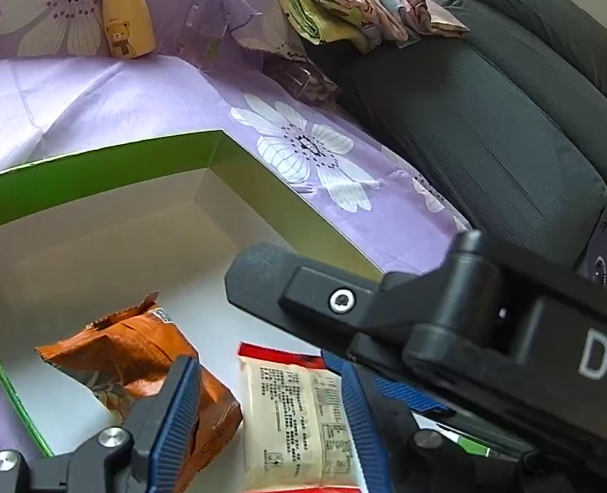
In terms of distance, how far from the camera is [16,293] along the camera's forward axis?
0.554 ft

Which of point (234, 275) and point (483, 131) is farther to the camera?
point (483, 131)

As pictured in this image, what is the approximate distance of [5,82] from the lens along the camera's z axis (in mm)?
281

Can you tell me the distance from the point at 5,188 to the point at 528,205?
0.794 meters

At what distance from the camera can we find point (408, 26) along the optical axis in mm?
694

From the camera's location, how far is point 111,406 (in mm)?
142

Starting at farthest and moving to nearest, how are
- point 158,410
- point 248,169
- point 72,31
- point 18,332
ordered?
point 72,31 > point 248,169 > point 18,332 > point 158,410

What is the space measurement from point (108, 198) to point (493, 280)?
0.752 feet

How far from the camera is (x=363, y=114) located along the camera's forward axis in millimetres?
784

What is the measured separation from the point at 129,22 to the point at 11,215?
1.306 feet

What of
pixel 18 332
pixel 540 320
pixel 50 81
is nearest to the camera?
pixel 540 320

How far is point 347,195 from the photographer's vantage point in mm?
468

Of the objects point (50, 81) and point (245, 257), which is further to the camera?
point (50, 81)

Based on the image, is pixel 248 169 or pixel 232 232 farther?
pixel 232 232

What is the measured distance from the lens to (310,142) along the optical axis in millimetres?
538

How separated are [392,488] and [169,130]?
0.374 m

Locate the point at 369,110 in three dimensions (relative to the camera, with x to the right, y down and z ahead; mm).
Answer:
(145, -296, 779)

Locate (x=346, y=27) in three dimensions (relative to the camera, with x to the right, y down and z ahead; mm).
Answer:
(96, -450, 681)

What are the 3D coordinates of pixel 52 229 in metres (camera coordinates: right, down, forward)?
(-0.149, -0.013, 0.191)

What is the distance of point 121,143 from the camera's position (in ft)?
0.647

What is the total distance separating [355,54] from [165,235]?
29.08 inches

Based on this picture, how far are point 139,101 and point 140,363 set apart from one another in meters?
0.331

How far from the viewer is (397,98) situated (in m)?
0.762
